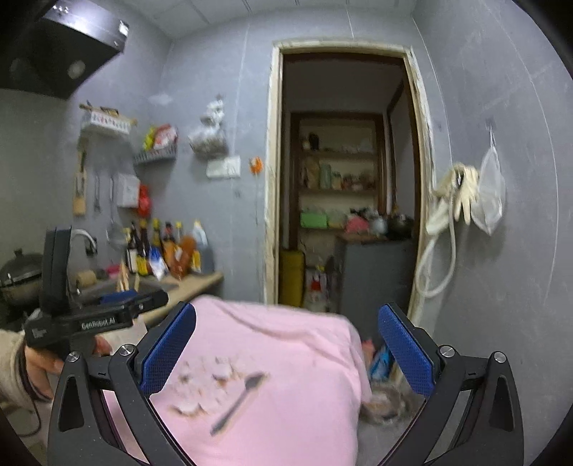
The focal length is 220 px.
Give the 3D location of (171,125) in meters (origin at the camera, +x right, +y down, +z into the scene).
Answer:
(-0.630, -0.636, 1.000)

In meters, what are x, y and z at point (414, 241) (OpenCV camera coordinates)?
(0.635, 0.010, 0.940)

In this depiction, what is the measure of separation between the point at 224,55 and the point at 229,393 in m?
1.457

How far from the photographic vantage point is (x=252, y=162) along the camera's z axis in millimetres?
936

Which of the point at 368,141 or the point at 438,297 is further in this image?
the point at 368,141

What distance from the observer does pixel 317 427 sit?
9.31 inches

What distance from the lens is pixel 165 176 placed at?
3.410ft

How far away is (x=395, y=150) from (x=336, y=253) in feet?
3.638

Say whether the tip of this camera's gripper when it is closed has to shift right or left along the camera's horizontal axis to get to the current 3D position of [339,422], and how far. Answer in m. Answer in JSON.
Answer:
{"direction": "right", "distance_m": 0.084}

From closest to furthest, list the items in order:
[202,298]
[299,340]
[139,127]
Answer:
[299,340] → [202,298] → [139,127]

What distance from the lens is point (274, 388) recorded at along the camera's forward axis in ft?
1.099

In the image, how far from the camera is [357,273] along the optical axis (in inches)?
49.60

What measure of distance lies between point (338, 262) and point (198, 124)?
121.2 centimetres

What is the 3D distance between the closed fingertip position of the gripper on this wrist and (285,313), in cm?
50.0

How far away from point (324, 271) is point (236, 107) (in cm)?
157.2

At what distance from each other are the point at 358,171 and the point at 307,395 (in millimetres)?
2152

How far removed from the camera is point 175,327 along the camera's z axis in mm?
89

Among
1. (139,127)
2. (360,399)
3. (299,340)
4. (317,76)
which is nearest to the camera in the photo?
(360,399)

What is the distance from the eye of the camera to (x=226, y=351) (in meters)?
0.439

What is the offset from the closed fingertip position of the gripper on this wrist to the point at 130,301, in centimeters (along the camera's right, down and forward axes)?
(-14.2, 2.0, 3.0)

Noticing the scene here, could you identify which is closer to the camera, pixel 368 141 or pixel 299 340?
pixel 299 340

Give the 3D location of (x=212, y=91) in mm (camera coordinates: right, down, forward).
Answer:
(-379, -783, 931)

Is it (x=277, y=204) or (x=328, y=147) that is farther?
(x=328, y=147)

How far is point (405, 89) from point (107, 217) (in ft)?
5.518

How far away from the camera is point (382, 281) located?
4.101 ft

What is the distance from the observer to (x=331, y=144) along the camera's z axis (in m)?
2.126

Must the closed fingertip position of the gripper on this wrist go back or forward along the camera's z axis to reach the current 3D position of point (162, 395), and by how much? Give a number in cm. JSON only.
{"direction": "forward", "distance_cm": 14.2}
